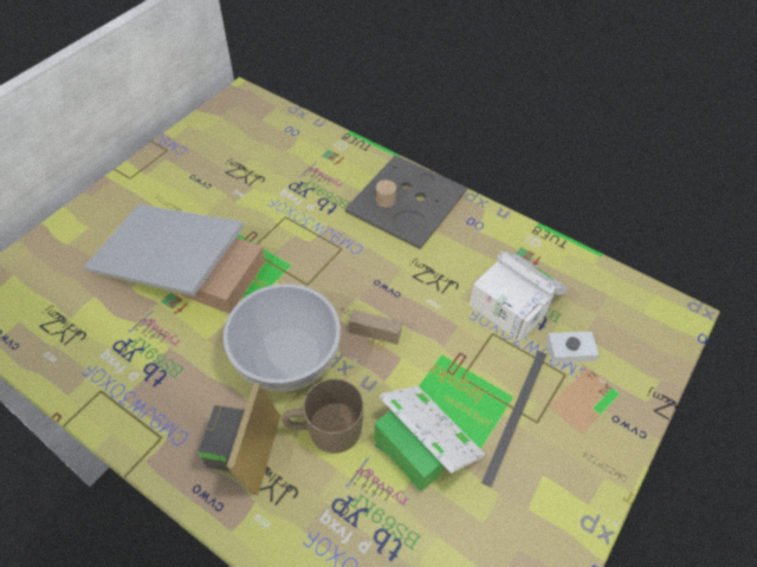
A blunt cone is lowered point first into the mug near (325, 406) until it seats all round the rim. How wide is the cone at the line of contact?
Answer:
approx. 70 mm
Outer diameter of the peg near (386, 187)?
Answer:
approx. 33 mm
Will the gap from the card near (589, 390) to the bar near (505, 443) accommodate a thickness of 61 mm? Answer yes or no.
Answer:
no
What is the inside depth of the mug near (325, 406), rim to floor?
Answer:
approx. 64 mm
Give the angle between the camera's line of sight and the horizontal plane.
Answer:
approx. 54°
